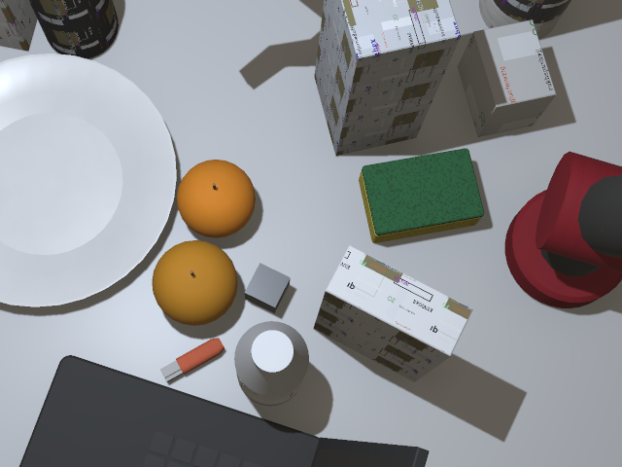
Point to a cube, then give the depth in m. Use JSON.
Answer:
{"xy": [267, 288], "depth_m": 0.826}

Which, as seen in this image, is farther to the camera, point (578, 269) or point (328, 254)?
point (328, 254)

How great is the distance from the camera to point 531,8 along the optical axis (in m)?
0.859

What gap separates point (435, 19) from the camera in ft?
2.287

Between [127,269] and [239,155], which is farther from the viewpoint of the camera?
[239,155]

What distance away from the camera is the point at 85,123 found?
0.880 metres

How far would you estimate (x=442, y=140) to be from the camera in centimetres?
89.6

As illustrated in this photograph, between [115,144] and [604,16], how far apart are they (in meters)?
0.464

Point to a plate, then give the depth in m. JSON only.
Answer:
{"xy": [42, 180], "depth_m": 0.865}

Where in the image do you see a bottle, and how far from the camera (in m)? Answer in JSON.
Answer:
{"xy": [271, 363], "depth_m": 0.711}

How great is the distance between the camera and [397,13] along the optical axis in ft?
2.287

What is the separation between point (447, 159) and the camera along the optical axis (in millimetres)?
856

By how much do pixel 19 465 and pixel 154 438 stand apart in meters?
0.108

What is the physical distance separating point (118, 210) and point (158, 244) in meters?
0.046

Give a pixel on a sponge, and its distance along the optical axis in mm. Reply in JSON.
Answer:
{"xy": [420, 196], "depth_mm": 846}

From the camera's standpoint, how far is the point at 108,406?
0.812m

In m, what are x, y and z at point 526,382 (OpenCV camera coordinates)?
(0.181, 0.126, 0.846)

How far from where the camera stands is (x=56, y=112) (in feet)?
2.890

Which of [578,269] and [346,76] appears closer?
[346,76]

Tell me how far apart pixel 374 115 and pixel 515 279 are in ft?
0.625

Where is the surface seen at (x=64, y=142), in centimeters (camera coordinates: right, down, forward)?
(-21.5, -7.9, 87.4)
